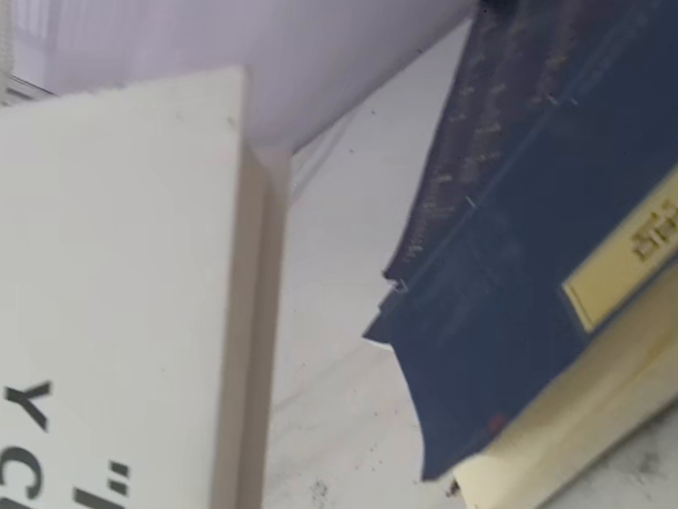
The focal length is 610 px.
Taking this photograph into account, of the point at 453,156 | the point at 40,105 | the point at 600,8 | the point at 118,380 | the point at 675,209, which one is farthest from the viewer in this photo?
the point at 453,156

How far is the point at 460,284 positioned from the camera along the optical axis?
31.6 cm

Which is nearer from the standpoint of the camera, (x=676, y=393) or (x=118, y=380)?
(x=118, y=380)

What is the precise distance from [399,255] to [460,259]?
69 mm

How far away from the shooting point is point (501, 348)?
270 mm

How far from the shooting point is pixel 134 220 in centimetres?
13.1

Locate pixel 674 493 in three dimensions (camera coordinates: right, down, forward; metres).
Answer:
(0.103, 0.074, 0.235)

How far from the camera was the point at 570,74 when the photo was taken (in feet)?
1.074

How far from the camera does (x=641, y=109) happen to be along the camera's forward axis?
270mm

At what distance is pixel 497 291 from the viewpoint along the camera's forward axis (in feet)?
0.960

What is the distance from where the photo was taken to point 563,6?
34.9 cm

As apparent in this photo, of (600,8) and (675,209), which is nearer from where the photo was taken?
(675,209)

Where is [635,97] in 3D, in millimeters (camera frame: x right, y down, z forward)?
(98, -50, 276)

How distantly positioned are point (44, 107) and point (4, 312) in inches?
1.92

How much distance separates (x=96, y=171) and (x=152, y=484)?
2.66 inches

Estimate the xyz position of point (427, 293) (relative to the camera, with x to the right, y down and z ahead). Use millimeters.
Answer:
(39, 19, 333)

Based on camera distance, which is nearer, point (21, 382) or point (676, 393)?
point (21, 382)

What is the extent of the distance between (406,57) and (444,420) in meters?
0.389

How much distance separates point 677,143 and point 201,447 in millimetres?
194

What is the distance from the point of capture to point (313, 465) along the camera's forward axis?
42.6 centimetres

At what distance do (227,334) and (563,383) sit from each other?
0.158 metres

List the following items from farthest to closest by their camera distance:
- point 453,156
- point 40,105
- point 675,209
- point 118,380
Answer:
point 453,156, point 675,209, point 40,105, point 118,380

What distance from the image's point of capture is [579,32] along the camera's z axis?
0.334 metres
